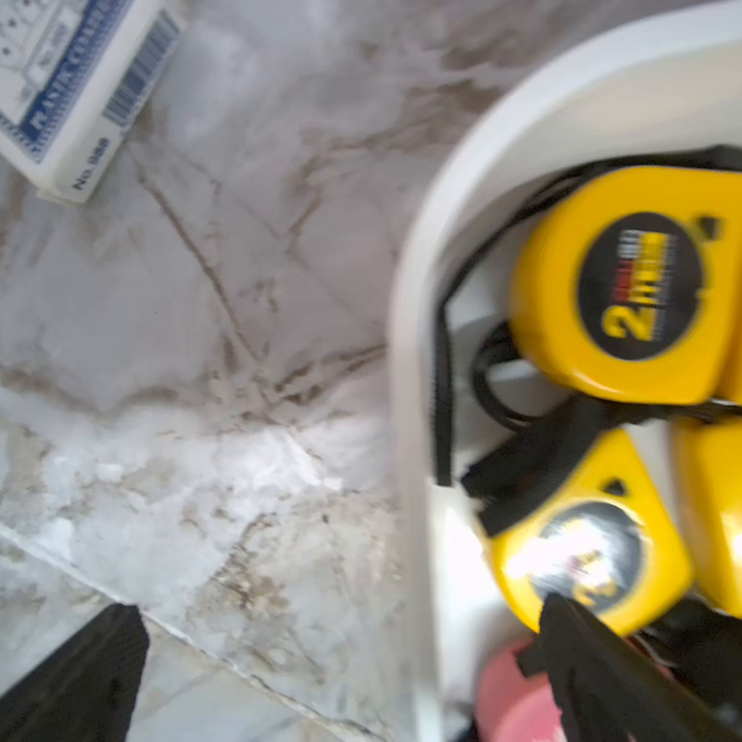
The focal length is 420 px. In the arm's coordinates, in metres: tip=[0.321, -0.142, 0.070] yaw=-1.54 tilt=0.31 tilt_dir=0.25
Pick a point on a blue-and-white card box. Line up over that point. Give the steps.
Blue-and-white card box: at (32, 69)
Going straight down, the gripper lands at: (354, 500)
Gap right in the picture ≈ -0.090 m
Gap up in the picture ≈ 0.129 m
Picture right, in the arm's axes = (cos(yaw), sin(yaw)) = (cos(-1.54), sin(-1.54)) = (0.031, -1.000)
Picture up, in the arm's axes = (-sin(yaw), cos(yaw)) = (1.000, 0.031)
Move = gap right · picture right + gap up · picture up = -0.090 · (0.031, -1.000) + 0.129 · (1.000, 0.031) = (0.126, 0.094) m
Goal = tip + move = (0.321, -0.142) + (0.126, 0.094) = (0.447, -0.048) m
Length of the move = √(0.126² + 0.094²) = 0.157 m
Lined up to begin with (within 0.02 m)? 0.157 ≥ 0.02, so no
